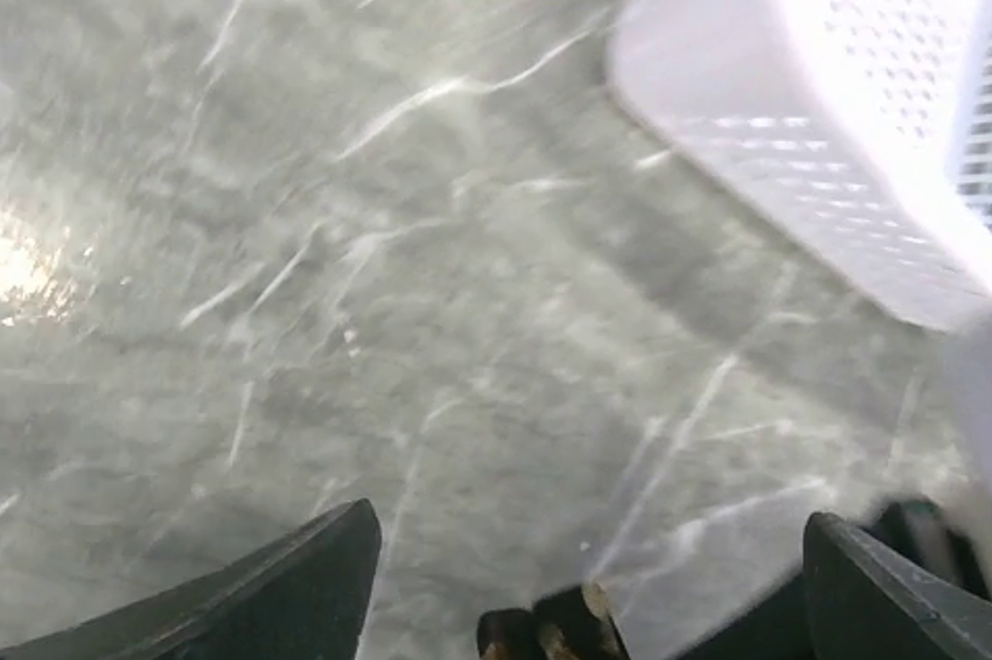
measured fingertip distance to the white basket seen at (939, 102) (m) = 0.322
